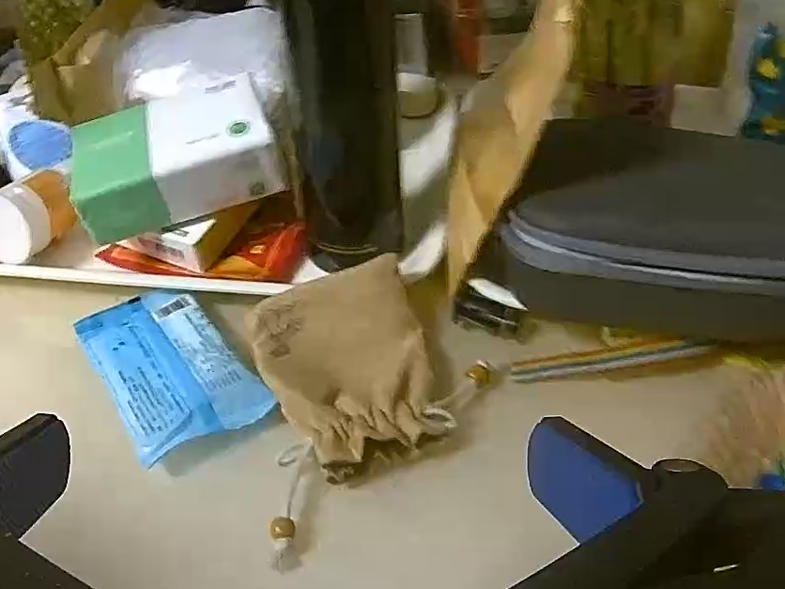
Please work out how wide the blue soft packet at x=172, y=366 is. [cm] 7.4 centimetres
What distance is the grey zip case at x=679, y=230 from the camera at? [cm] 33.2 centimetres
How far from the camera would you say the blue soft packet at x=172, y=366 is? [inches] 15.5 inches
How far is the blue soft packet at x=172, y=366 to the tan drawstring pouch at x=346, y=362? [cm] 9.8 centimetres
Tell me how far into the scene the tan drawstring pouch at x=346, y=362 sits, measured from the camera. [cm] 39.1 centimetres
